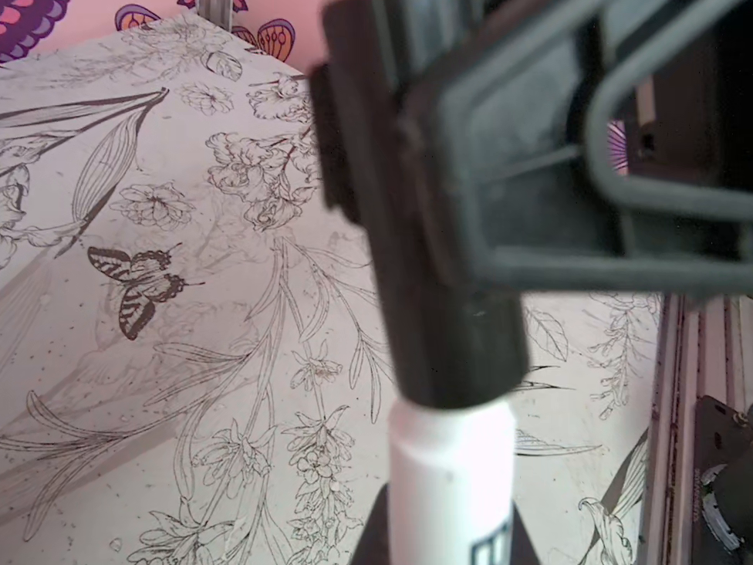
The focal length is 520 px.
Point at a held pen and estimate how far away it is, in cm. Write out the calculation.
Position in the image: (454, 512)
Edges: (389, 544), (511, 544)
Apparent size = 511 − 389 = 122 px
True size ≈ 1.4 cm
Distance from the camera = focal length × true size ÷ apparent size = 520 × 1.4 ÷ 122 = 6.0 cm
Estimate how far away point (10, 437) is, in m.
0.30
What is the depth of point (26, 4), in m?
0.53
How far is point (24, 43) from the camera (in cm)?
54.7
